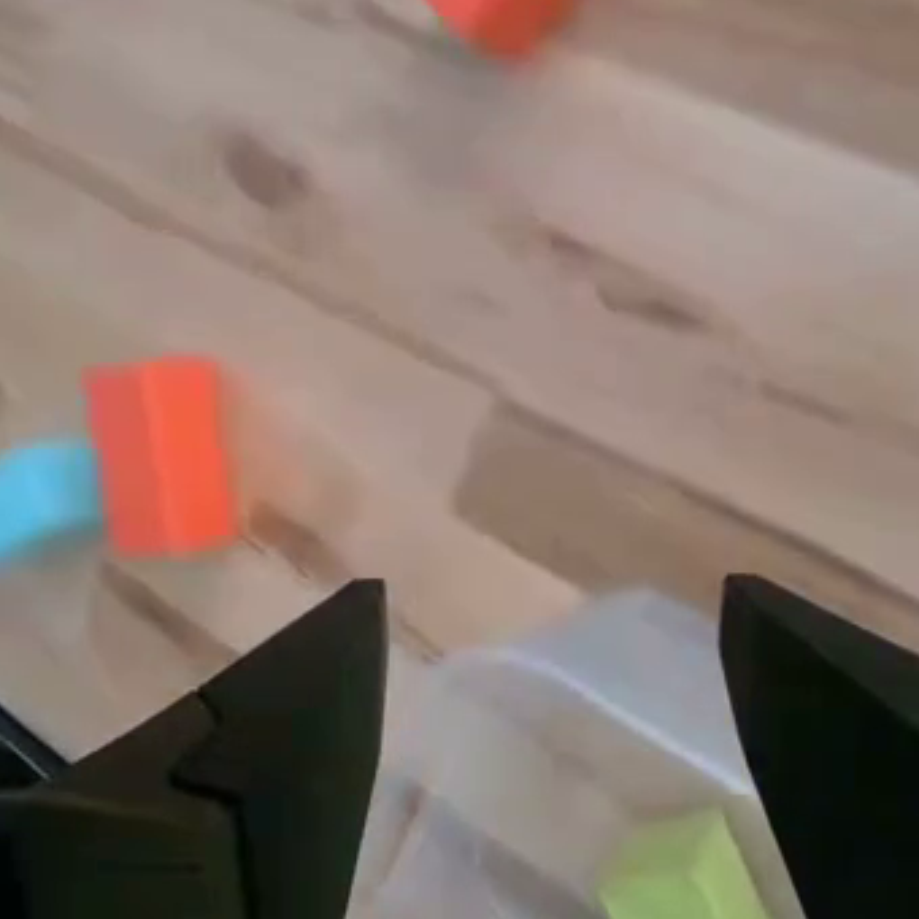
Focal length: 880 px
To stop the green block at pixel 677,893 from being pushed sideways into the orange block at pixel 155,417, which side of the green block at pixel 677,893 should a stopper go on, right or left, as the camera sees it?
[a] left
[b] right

a

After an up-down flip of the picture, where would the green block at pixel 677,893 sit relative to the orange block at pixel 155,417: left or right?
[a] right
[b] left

a

